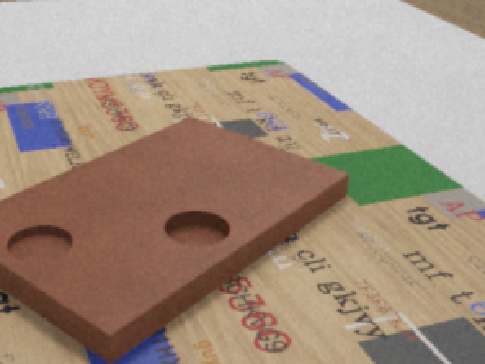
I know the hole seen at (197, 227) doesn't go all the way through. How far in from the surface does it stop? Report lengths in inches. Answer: ~0.3 inches.
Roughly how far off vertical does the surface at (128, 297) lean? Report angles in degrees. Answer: ~90 degrees.
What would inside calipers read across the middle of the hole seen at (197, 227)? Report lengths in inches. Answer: ~1.3 inches.
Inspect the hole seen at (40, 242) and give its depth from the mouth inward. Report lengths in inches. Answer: ~0.2 inches.
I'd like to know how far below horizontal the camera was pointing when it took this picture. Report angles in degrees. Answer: ~28 degrees.
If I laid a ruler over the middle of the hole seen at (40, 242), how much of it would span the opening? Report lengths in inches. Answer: ~1.2 inches.
